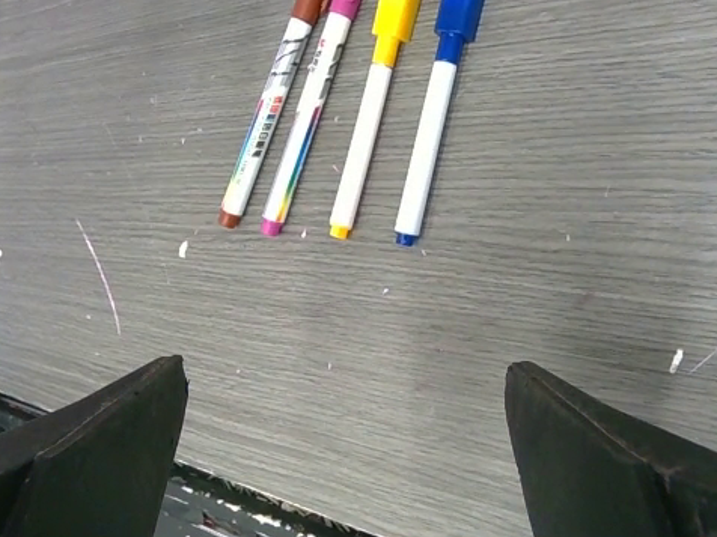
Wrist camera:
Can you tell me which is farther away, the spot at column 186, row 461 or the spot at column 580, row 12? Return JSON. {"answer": "spot at column 186, row 461"}
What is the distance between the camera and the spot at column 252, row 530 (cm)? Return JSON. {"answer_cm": 28.7}
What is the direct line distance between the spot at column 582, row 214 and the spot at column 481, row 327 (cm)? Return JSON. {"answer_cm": 5.5}
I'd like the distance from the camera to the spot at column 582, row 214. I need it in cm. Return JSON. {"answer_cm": 20.9}
